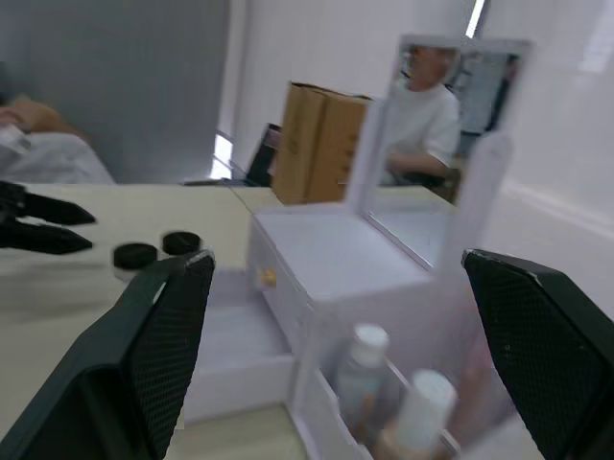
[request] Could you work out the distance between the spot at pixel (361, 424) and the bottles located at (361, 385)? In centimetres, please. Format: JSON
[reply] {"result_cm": 3.0}
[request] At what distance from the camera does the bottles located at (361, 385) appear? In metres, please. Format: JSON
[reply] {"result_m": 0.258}
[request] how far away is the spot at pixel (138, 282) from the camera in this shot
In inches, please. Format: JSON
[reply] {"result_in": 2.8}
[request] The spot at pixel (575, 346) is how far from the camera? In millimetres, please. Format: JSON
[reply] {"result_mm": 63}
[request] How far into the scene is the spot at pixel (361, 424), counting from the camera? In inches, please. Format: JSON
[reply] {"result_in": 10.4}
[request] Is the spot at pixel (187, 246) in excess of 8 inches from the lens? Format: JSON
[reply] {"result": true}
